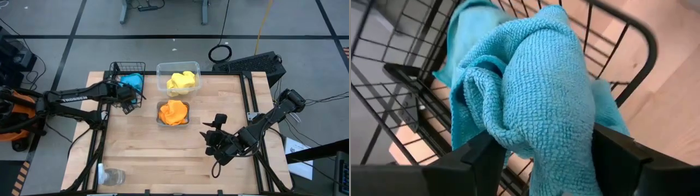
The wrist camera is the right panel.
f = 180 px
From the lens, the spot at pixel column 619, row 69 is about 23.0 centimeters away.
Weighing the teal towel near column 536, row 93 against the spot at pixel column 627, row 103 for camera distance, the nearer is the teal towel near column 536, row 93.
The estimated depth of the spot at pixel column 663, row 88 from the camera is 21.2 centimeters.
